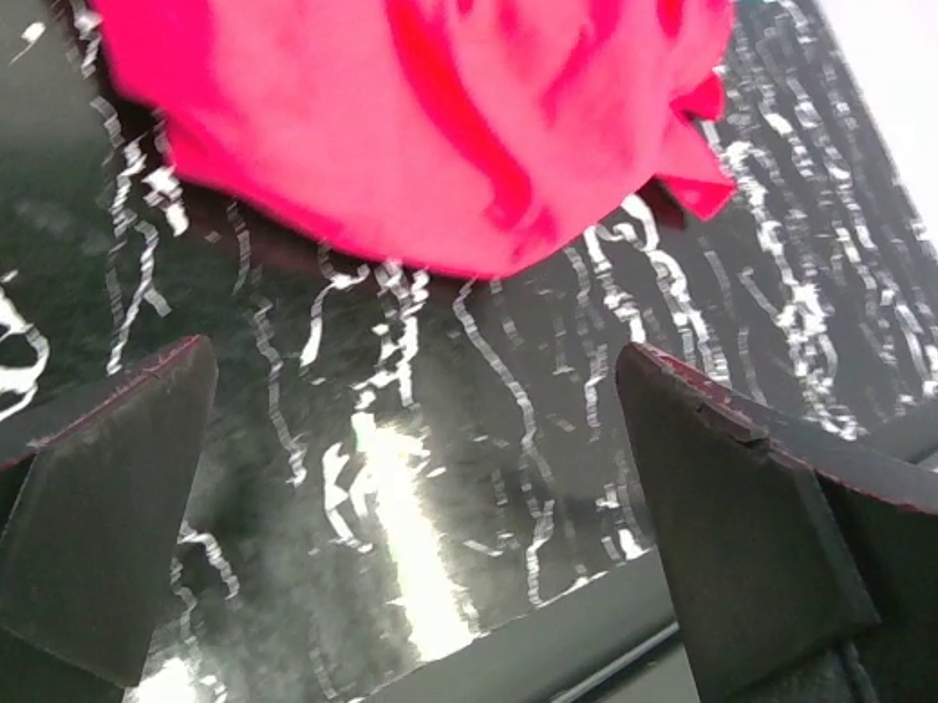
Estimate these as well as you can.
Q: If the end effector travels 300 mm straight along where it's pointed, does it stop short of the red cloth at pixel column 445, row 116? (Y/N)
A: N
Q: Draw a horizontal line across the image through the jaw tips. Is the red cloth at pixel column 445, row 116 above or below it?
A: above
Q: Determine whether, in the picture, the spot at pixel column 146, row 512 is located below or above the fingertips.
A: below
